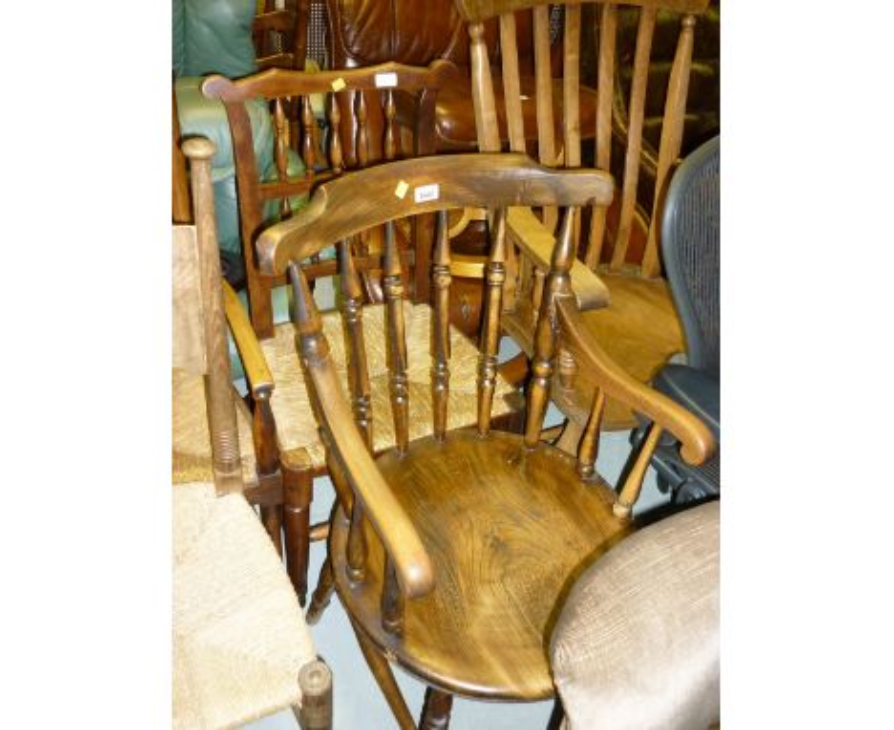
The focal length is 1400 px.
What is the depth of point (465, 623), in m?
1.925
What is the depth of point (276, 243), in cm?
183.6
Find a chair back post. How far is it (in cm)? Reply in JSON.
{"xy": [214, 325], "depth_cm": 203.2}
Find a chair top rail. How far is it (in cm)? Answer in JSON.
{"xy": [423, 195], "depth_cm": 201.6}
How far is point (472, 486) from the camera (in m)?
2.171
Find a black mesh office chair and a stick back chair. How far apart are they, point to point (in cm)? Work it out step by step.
Black mesh office chair: at (694, 316), depth ≈ 213.0 cm
Stick back chair: at (276, 341), depth ≈ 249.1 cm
Difference in the image plane ≈ 68.3 cm
Depth difference = 249.1 − 213.0 = 36.1 cm
Distance = √(difference in the image plane² + depth difference²) = √(68.3² + 36.1²) = 77.3 cm
